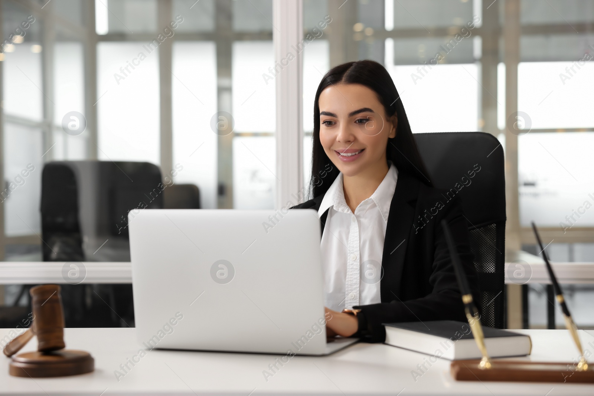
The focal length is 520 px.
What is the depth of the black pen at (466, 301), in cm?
83.4
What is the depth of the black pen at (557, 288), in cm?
85.2
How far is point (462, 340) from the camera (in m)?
0.955
